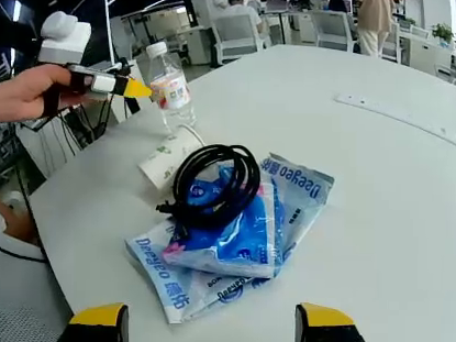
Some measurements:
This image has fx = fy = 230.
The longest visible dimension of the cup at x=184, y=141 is 8 centimeters.
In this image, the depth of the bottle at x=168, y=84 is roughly 33 centimeters.
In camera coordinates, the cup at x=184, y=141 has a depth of 28 centimeters.
